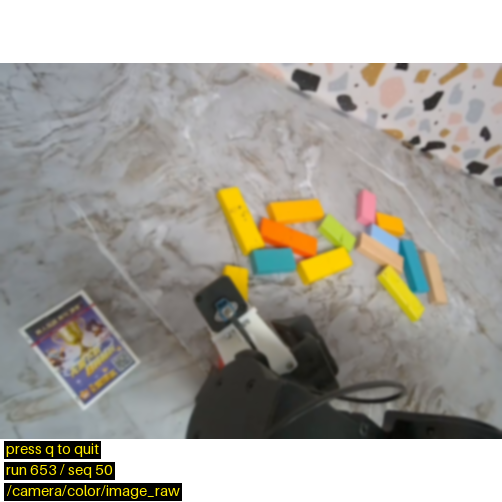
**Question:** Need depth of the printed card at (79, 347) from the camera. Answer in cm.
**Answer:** 29.6 cm

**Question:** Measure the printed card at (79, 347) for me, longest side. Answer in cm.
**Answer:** 8.8 cm

